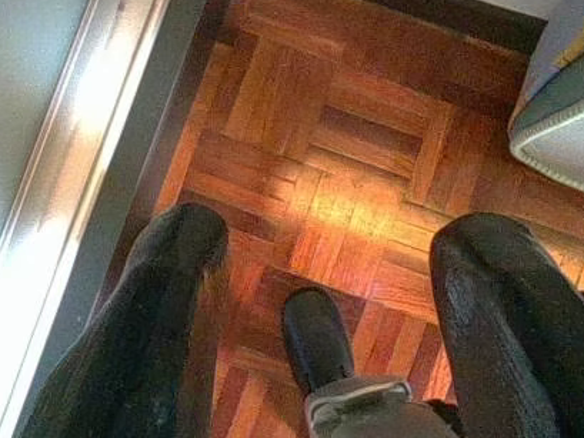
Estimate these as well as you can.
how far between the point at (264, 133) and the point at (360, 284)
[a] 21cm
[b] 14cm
[a] 21cm
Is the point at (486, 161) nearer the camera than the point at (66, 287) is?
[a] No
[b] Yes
[a] No
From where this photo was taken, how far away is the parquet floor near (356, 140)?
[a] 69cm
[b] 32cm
[a] 69cm
